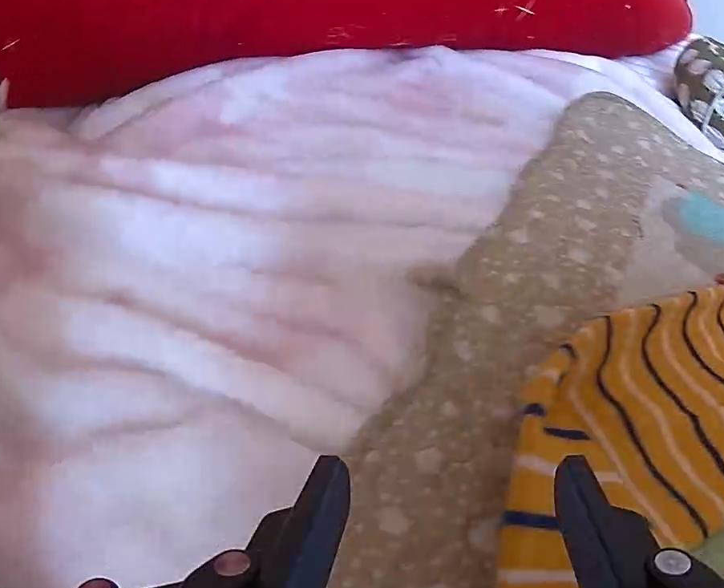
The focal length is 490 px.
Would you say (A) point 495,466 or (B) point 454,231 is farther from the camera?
(B) point 454,231

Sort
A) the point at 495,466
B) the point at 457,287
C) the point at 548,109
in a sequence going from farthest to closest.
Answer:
the point at 548,109 > the point at 457,287 > the point at 495,466

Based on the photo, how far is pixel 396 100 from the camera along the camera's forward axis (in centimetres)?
42.2

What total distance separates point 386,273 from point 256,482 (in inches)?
5.14

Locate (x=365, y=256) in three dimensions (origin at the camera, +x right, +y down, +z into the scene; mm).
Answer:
(2, -21, 273)

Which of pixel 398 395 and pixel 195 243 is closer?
pixel 398 395

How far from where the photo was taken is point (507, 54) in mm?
502

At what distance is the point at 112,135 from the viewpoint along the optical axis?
0.339 m

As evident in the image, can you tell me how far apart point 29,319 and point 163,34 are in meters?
0.256

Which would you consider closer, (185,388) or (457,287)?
(185,388)

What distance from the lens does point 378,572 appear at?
164 mm

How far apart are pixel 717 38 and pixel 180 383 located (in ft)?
7.342

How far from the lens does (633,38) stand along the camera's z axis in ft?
1.852

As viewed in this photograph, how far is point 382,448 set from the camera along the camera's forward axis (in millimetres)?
199

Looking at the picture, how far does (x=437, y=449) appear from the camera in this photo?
20.2cm

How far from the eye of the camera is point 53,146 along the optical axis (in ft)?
1.007

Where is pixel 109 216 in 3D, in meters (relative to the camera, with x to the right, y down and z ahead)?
(-0.154, -0.048, 0.267)

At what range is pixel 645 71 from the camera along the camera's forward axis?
61.6cm

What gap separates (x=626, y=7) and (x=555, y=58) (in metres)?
0.179

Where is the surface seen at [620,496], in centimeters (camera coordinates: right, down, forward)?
(11.7, 9.3, 19.0)

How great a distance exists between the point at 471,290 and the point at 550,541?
14.8 cm

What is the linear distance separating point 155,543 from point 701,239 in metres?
0.428

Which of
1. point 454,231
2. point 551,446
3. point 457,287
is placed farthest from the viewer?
point 454,231
